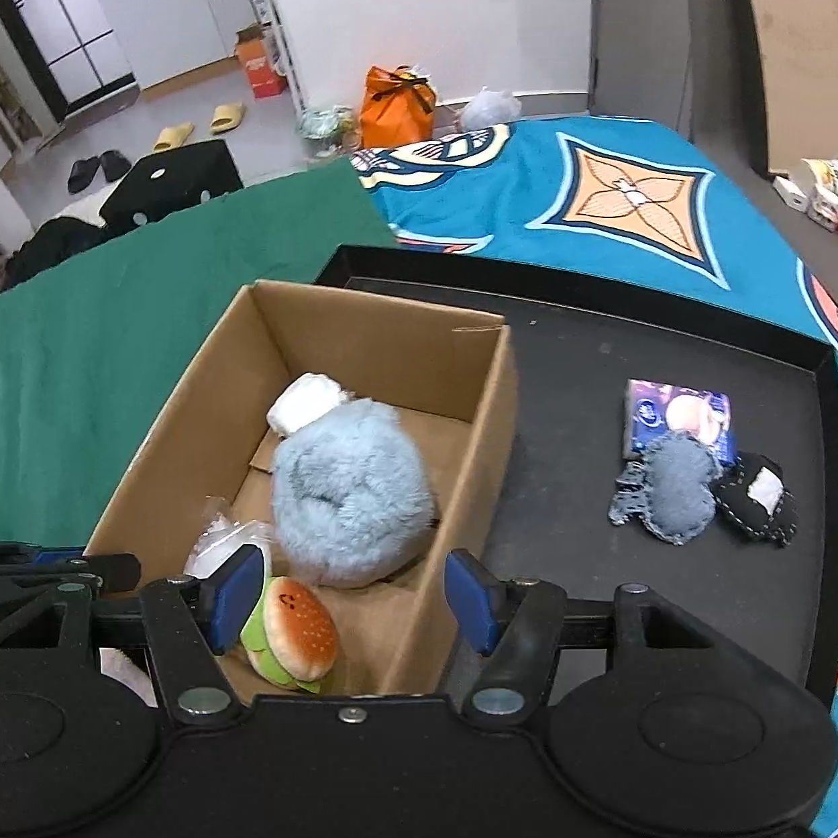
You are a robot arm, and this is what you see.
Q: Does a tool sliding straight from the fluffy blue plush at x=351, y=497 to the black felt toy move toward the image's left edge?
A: no
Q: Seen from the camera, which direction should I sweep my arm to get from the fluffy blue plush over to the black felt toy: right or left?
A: right
